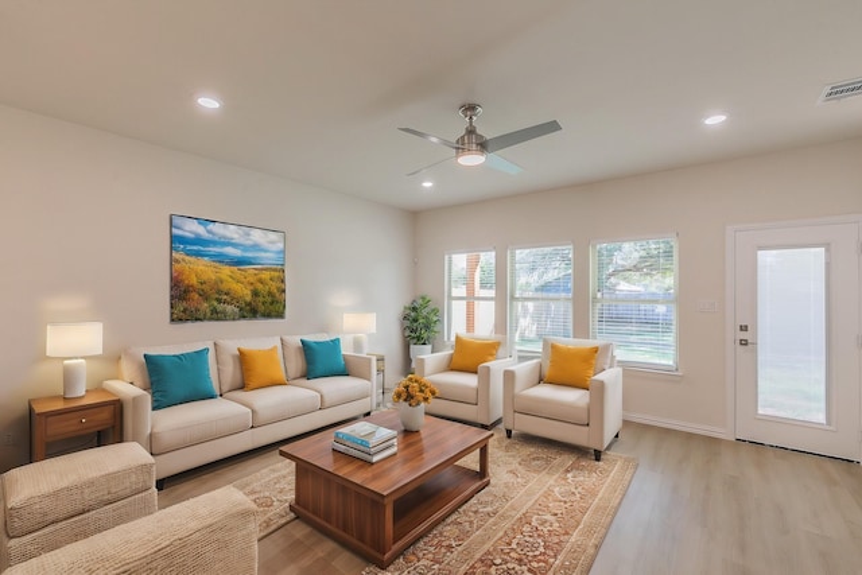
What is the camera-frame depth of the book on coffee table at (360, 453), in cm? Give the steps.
Edges: (332, 449), (397, 451)
Physical size across the view: about 39.3 cm
Apparent size = sqrt((397 - 332)^2 + (451 - 449)^2) = 65 px
Focal length: about 400 px
Distance = focal length * physical size / apparent size = 400 * 39.3 / 65 = 241.8 cm
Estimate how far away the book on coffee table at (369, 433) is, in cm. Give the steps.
Edges: (338, 430), (393, 439)
Physical size across the view: about 35.2 cm
Apparent size = sqrt((393 - 338)^2 + (439 - 430)^2) = 56 px
Distance = focal length * physical size / apparent size = 400 * 35.2 / 56 = 251.4 cm
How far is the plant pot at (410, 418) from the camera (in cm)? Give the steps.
Edges: (407, 402), (407, 431)
Physical size across the view: about 20.3 cm
Apparent size = 431 - 402 = 29 px
Distance = focal length * physical size / apparent size = 400 * 20.3 / 29 = 280.0 cm
